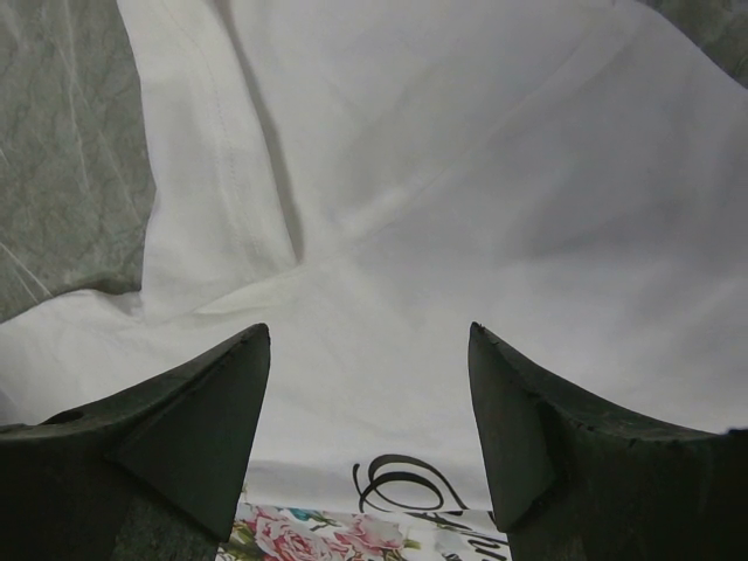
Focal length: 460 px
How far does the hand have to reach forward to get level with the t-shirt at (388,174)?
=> Close to 55 mm.
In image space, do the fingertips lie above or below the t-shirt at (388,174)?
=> In the picture, the fingertips are below the t-shirt at (388,174).
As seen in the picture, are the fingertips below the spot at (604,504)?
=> No.
